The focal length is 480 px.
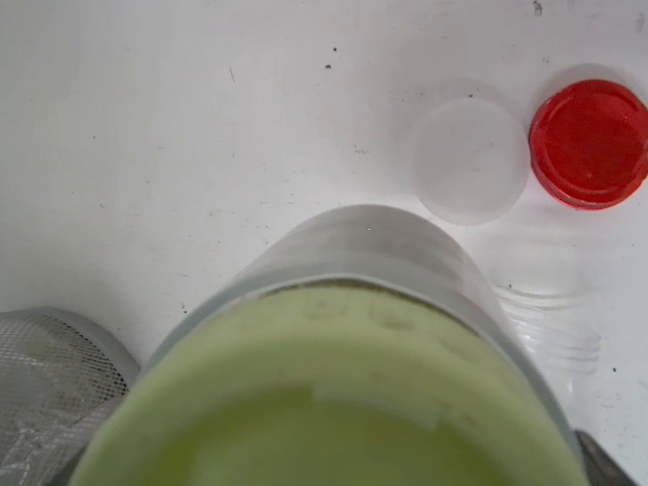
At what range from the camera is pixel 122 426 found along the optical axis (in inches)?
2.83

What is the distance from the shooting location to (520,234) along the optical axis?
0.26 metres

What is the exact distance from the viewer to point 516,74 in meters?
0.26

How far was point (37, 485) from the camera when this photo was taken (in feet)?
0.76

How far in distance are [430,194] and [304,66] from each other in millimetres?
108

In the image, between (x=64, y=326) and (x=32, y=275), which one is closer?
(x=64, y=326)

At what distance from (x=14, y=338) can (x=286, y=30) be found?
0.22 m

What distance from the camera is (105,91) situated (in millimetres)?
322

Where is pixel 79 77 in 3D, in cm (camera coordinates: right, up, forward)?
(-16.7, 10.8, 32.6)

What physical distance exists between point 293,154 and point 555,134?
5.93 inches

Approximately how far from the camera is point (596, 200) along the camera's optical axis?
0.801 feet

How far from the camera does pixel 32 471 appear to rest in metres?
0.23

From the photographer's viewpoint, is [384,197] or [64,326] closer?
[384,197]

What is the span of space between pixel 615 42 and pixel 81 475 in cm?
29.4

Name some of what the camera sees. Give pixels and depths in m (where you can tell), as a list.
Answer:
- loose red lid [591, 144]: 0.242 m
- white lid [471, 161]: 0.263 m
- upright clear jar [345, 270]

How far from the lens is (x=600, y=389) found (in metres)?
0.26

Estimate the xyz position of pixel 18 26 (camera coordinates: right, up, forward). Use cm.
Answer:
(-21.7, 14.5, 33.7)
